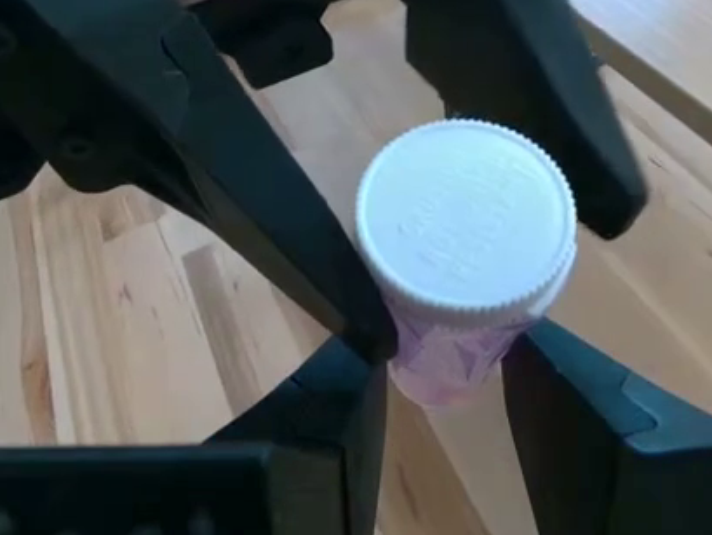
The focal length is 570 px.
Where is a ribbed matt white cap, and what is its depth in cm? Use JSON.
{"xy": [465, 215], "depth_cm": 6.8}
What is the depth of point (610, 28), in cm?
21.8
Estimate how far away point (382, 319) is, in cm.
8.4
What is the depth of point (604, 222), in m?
0.10
